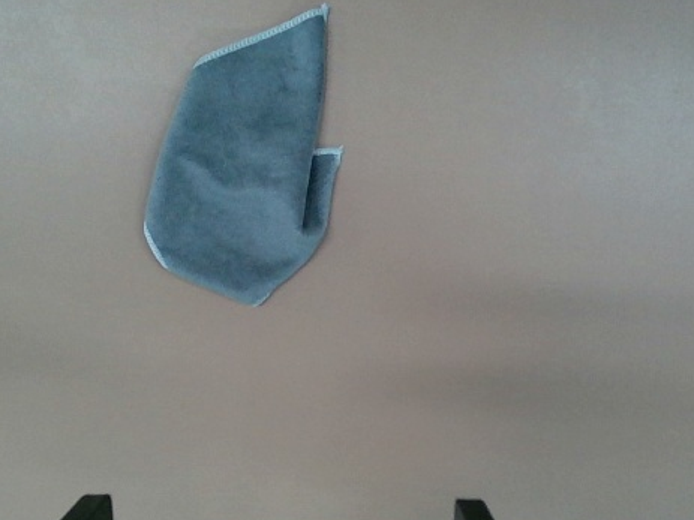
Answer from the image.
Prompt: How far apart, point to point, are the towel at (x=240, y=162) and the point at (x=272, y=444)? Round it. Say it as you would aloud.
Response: thirty centimetres

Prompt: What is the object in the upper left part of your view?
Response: A folded blue-grey cloth

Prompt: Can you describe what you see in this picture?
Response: A crumpled blue-grey cloth with light stitched edges lies on a plain beige-brown surface, with two dark gripper tips showing at the bottom edge.

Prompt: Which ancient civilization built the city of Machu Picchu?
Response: Machu Picchu was built by the Inca civilization in the 15th century.

